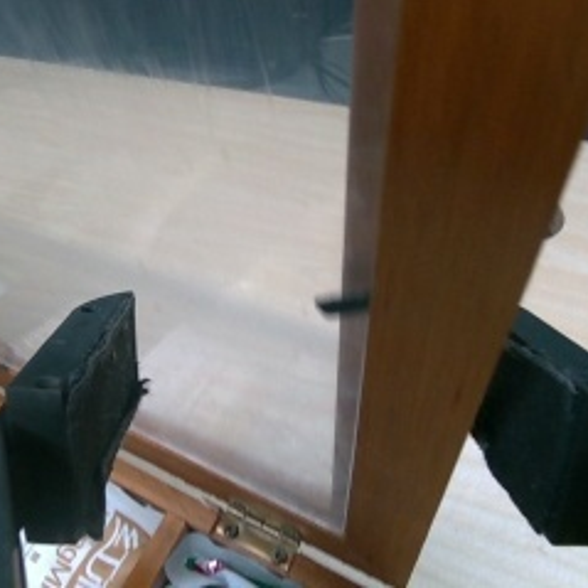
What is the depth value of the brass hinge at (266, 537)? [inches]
6.2 inches

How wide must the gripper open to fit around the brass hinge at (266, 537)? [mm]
11 millimeters

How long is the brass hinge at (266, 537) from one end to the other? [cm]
2.4 centimeters

